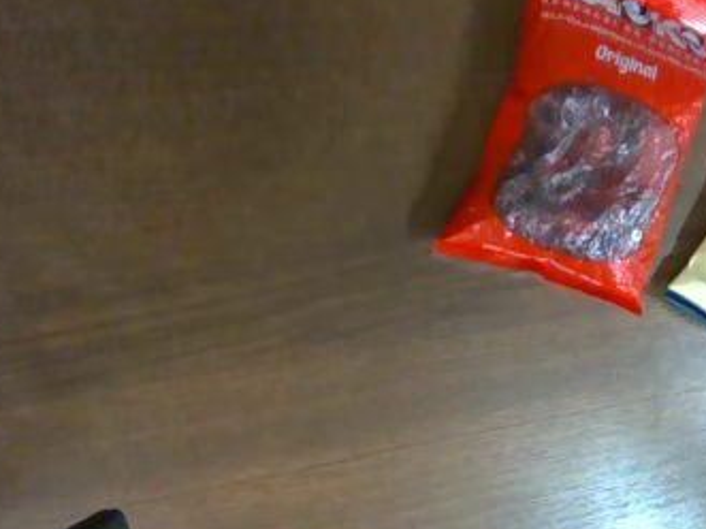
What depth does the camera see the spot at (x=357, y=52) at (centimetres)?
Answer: approximately 32.4 cm
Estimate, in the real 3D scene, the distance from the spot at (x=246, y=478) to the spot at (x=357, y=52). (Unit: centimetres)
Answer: approximately 20.6 cm
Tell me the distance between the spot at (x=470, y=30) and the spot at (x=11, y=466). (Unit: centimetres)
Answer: approximately 28.3 cm
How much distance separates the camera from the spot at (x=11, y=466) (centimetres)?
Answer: approximately 32.7 cm
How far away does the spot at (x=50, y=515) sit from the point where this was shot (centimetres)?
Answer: approximately 33.1 cm
